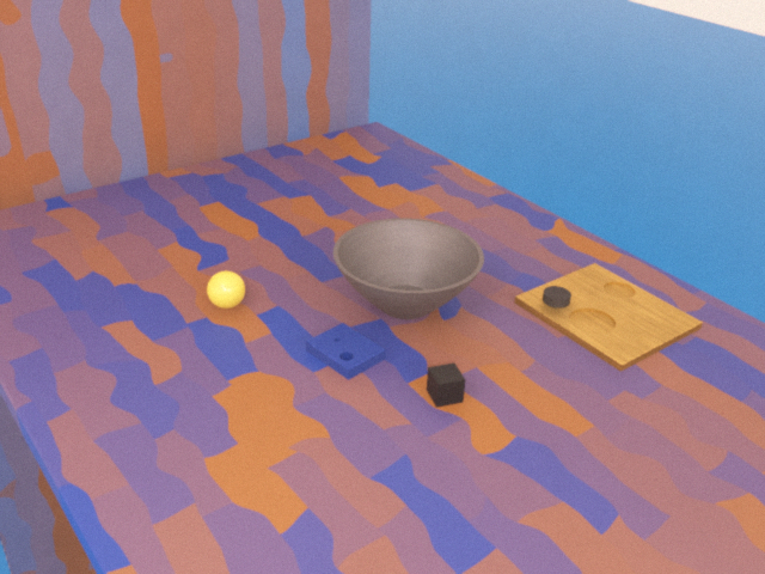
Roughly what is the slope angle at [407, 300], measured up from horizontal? 58 degrees
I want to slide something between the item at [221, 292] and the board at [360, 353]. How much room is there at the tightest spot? 101 millimeters
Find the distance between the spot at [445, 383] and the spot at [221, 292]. 266 millimeters
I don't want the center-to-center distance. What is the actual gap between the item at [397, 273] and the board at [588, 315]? 65 millimeters
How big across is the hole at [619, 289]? 35 millimeters
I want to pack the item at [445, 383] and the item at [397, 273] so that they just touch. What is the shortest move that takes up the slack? 74 millimeters
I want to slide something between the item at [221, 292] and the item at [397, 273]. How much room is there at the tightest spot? 103 millimeters
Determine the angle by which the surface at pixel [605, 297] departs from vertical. 83 degrees
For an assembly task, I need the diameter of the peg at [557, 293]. 30 millimeters
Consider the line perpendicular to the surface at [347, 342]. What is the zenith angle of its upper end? 0 degrees
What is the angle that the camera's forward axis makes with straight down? 58 degrees
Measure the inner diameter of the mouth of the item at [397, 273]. 150 millimeters
